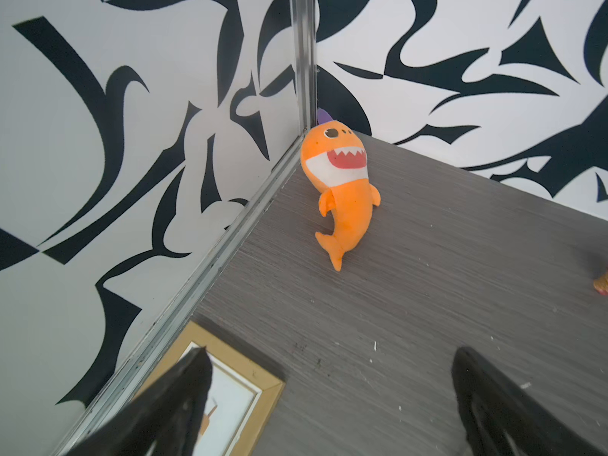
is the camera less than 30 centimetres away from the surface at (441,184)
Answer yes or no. no
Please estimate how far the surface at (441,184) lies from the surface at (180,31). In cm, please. 46.1 centimetres
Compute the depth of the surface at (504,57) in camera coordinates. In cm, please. 35.1 centimetres
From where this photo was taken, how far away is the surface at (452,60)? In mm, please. 388 millimetres
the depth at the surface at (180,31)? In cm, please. 27.8 centimetres
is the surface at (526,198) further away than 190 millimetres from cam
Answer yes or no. yes
